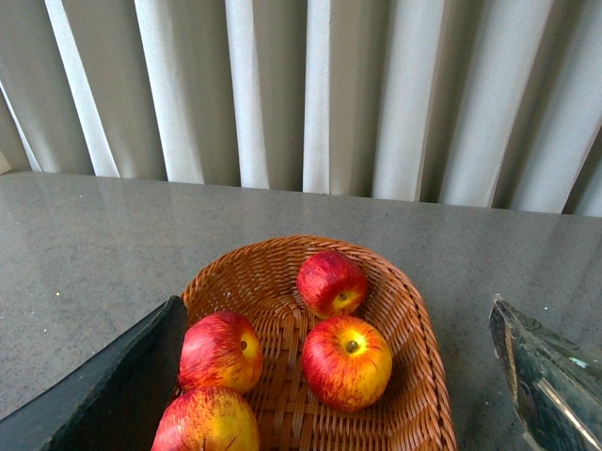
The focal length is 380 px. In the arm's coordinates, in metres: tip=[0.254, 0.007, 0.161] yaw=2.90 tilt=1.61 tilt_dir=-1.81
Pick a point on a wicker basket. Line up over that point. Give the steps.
Wicker basket: at (249, 281)
Where the gripper would land: below the picture
Error right in the picture ≈ -0.061 m
Error up in the picture ≈ 0.272 m
Picture right, in the arm's axes = (cos(yaw), sin(yaw)) = (cos(2.90), sin(2.90)) = (-0.971, 0.239)
Picture up, in the arm's axes = (-sin(yaw), cos(yaw)) = (-0.239, -0.971)
Move = error right × picture right + error up × picture up = -0.061 × (-0.971, 0.239) + 0.272 × (-0.239, -0.971) = (-0.006, -0.279) m
New position = tip + move = (0.254, 0.007) + (-0.006, -0.279) = (0.248, -0.272) m
Length of the move = √((-0.006)² + (-0.279)²) = 0.279 m
Lined up before moving (within 0.02 m)? 0.279 ≥ 0.02, so no
